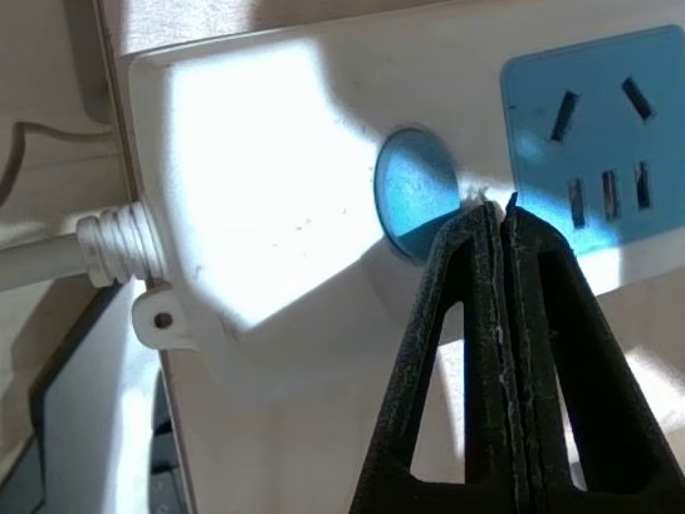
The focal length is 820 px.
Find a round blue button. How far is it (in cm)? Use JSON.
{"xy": [417, 189], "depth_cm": 12.8}
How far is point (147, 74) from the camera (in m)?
0.120
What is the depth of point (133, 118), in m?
0.124
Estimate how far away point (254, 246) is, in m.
0.127
